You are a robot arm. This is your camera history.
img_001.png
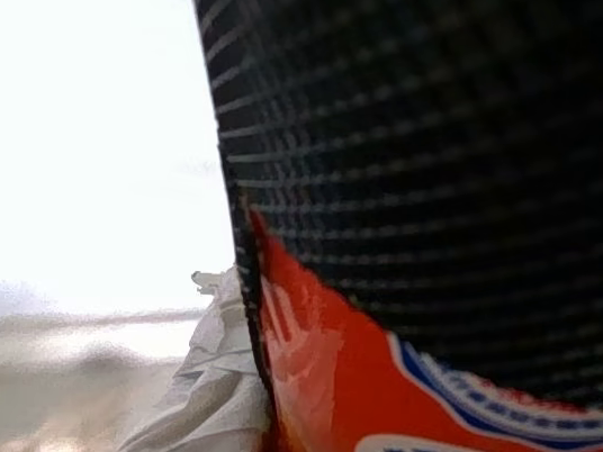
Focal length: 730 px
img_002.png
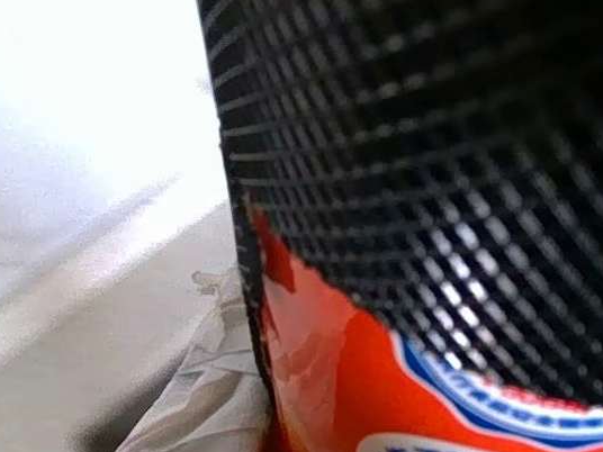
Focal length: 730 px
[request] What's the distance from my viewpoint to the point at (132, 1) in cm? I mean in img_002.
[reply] around 50.2 cm
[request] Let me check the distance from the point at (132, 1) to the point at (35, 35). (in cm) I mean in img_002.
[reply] around 6.6 cm
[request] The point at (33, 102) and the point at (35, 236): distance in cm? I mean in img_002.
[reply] around 10.1 cm
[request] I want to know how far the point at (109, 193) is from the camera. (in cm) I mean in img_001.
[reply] around 45.1 cm
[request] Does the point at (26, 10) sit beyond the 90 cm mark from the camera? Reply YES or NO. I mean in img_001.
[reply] NO
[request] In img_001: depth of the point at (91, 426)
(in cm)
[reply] around 51.6 cm
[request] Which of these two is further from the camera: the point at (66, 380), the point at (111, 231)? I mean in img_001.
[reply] the point at (66, 380)
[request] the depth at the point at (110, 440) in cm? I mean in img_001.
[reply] around 50.3 cm
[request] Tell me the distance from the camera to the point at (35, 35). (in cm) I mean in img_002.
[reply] around 47.3 cm
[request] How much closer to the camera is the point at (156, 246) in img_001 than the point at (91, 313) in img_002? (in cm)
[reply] 11.2 cm
